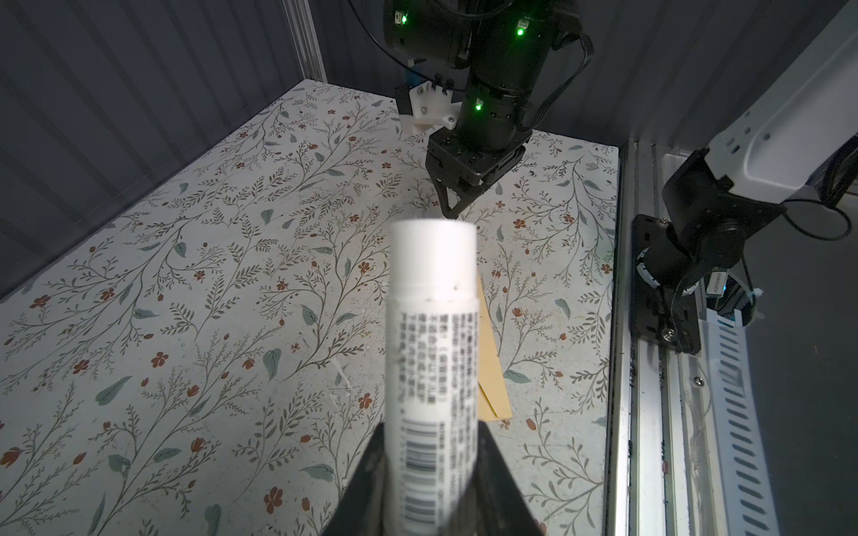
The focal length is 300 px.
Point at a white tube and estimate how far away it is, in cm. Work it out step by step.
Location: (434, 325)
Edge pixels: (385, 377), (477, 378)
Size in pixels = √((477 − 385)² + (378 − 377)²) = 92 px
Actual size ≈ 2.0 cm
Depth = focal length × actual size / size in pixels = 300 × 2.0 / 92 = 6.5 cm
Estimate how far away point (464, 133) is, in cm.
28.8
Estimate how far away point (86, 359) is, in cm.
33.3
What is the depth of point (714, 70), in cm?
46.7
